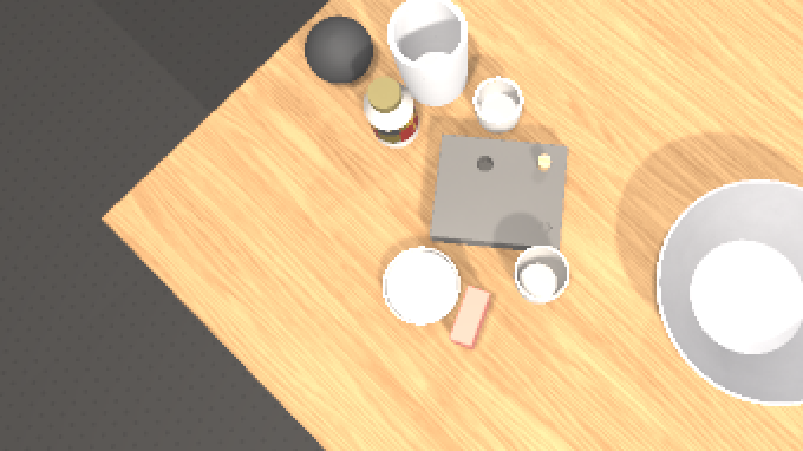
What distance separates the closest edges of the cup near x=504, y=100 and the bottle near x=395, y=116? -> 2.2 inches
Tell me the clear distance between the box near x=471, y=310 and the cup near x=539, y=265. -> 1.0 inches
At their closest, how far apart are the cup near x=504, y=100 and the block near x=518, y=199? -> 0.5 inches
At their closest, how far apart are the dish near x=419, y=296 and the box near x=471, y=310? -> 0.4 inches
